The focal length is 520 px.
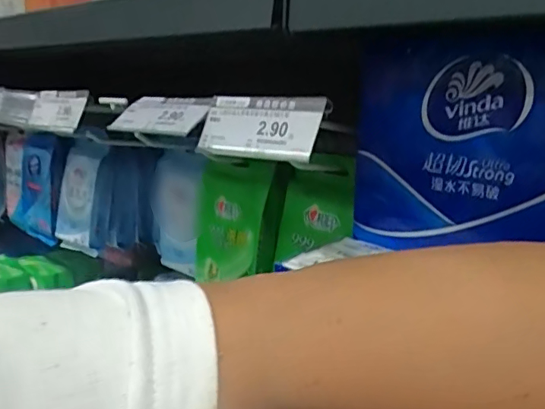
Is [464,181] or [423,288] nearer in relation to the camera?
[423,288]

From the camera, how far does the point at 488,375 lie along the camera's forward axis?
16.4cm

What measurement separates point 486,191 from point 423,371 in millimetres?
179

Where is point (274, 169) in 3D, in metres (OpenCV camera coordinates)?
(0.001, -0.030, 0.442)

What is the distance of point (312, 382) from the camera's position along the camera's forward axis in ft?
0.530

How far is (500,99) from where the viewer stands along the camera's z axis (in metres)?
0.301

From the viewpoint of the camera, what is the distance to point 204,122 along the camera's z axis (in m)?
0.380

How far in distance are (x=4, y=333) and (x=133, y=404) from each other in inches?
1.68

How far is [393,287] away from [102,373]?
0.094 metres

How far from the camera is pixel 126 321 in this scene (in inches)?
6.37

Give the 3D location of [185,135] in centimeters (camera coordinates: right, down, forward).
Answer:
(-6.3, -5.0, 37.6)

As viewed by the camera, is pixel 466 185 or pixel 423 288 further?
pixel 466 185

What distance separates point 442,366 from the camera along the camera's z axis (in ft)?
0.542

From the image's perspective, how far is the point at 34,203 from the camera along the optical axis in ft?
2.237

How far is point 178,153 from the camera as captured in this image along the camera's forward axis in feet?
1.854

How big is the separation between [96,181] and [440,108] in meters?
0.462

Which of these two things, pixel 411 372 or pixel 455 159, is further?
pixel 455 159

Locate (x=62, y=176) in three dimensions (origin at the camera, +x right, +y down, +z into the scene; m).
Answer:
(-0.264, -0.035, 0.657)

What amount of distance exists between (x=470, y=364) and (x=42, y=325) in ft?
0.436

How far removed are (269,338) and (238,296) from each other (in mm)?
22

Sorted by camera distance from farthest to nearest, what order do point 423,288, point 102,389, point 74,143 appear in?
1. point 74,143
2. point 423,288
3. point 102,389

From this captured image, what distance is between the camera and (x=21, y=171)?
724 millimetres

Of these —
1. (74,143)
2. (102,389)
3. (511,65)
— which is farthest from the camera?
(74,143)
